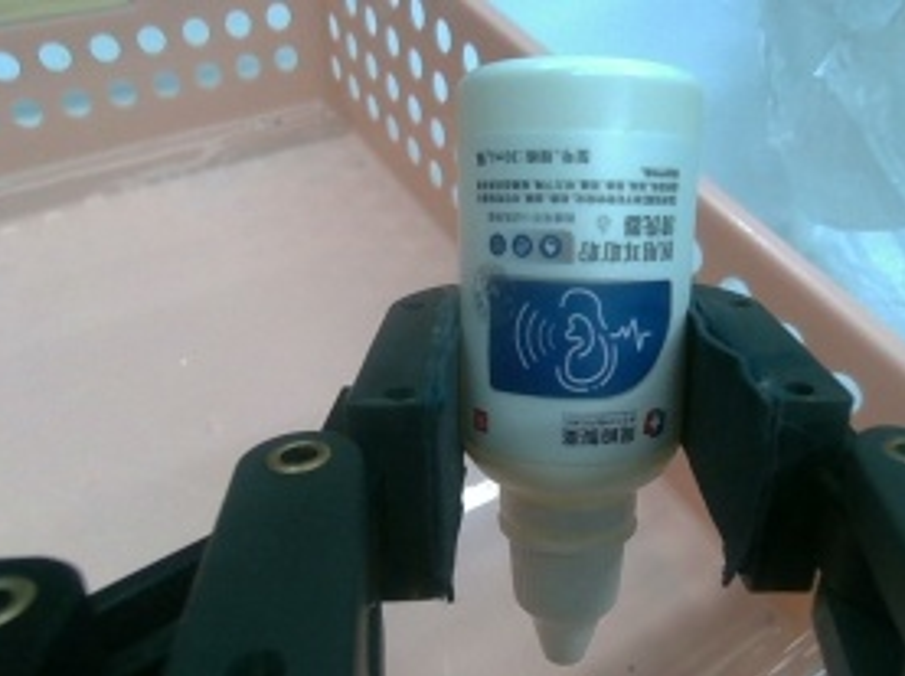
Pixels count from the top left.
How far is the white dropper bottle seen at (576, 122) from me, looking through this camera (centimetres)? About 8.7 cm
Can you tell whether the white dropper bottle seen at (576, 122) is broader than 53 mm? Nope
